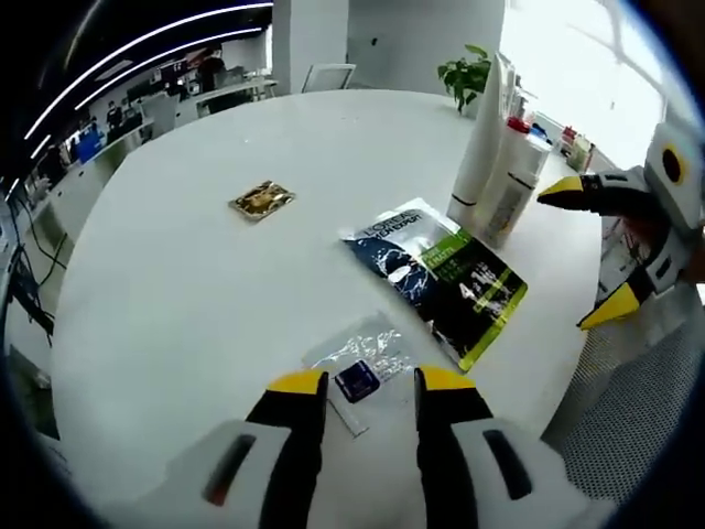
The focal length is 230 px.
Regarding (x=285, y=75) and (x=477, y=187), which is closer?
(x=477, y=187)

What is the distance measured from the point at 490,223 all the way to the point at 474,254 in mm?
41

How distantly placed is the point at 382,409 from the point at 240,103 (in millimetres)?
3386

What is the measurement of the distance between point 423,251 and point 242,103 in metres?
3.290

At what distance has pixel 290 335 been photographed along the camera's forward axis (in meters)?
0.152

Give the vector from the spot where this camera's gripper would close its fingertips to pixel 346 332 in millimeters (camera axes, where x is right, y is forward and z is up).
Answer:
(-5, 32, 3)

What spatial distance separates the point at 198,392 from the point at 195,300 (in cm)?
8.0

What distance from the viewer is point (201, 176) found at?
0.298m

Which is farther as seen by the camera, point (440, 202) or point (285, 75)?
point (285, 75)

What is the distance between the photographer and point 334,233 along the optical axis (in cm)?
21.9

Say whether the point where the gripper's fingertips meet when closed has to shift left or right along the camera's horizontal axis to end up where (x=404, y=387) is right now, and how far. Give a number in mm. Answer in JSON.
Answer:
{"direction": "right", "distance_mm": 33}

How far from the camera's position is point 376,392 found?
12.9 centimetres

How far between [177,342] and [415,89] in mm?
3113

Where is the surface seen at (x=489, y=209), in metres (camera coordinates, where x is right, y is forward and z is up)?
(0.135, 0.204, 0.055)

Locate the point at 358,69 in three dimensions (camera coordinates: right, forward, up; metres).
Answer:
(0.027, 2.557, 2.882)

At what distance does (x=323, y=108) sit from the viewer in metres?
0.581

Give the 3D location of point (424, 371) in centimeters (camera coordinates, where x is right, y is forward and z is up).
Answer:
(3.1, 9.4, -4.9)

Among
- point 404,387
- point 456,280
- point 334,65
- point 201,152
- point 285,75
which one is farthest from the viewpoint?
point 285,75

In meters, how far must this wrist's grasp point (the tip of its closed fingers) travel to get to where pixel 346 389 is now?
0.028

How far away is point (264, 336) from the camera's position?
5.86 inches

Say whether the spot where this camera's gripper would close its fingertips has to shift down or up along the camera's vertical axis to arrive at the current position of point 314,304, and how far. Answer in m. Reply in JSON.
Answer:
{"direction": "up", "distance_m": 0.020}

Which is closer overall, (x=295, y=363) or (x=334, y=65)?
(x=295, y=363)

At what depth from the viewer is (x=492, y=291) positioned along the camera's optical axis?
0.181m

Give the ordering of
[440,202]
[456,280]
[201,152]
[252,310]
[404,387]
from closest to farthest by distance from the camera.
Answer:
[404,387], [252,310], [456,280], [440,202], [201,152]

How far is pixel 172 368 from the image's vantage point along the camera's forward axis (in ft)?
0.395

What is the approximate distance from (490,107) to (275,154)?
321 millimetres

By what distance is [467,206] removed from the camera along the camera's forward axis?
0.214m
